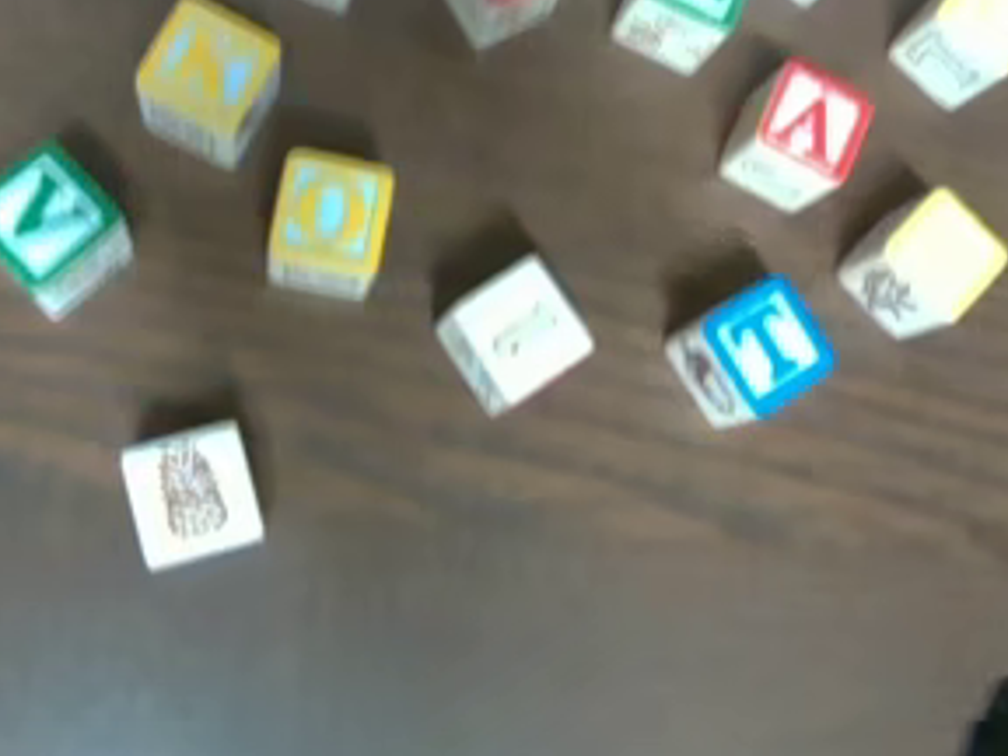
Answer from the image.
Q1. gripper aperture needed for the yellow block at pixel <946, 250>? Use m. Digits only.
A1. 0.031

